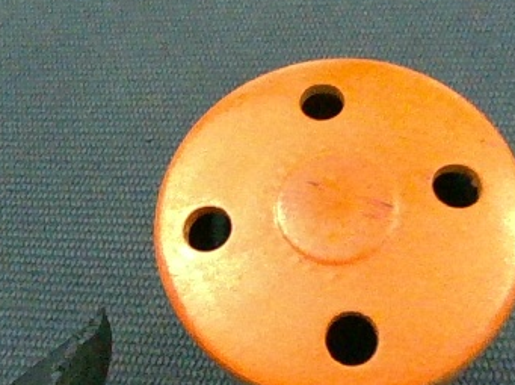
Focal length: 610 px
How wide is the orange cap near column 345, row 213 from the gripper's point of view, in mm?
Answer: 46 millimetres
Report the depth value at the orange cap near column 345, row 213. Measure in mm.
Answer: 73 millimetres
